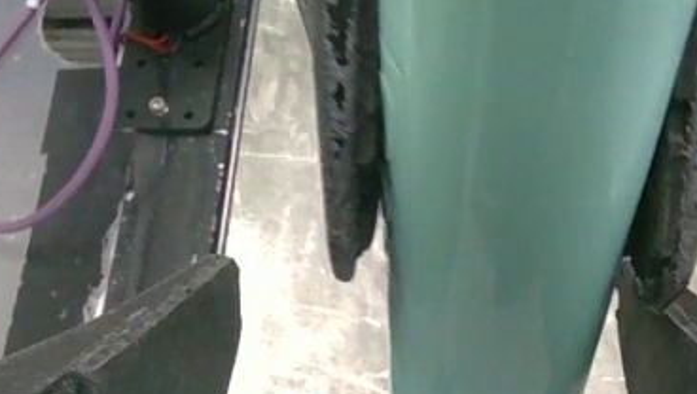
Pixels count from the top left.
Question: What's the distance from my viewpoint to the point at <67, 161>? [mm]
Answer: Approx. 575 mm.

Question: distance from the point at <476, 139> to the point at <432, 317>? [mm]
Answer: Approx. 32 mm.

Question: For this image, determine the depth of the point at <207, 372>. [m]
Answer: Approx. 0.137 m.

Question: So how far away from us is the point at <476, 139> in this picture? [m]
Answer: Approx. 0.086 m.

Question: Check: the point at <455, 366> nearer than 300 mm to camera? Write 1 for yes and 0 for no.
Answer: 1

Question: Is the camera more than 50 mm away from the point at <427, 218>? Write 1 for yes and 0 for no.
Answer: 1

